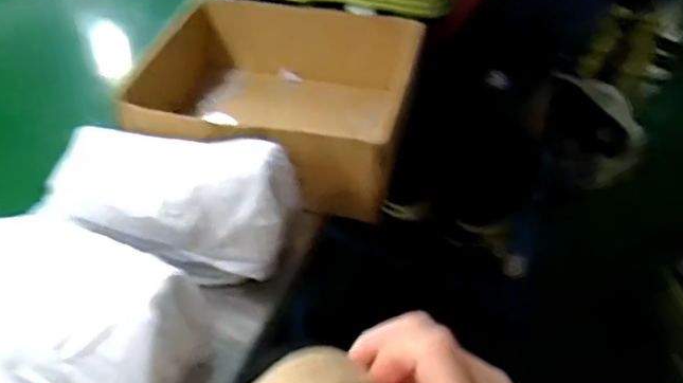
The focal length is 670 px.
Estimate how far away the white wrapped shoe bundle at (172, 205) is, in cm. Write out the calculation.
Opposite edges: (45, 196), (295, 217)
True size ≈ 21.6 cm
Size in the image = √((295 - 45)² + (217 - 196)²) = 251 px
Depth = focal length × true size / size in the image = 670 × 21.6 / 251 = 57.7 cm
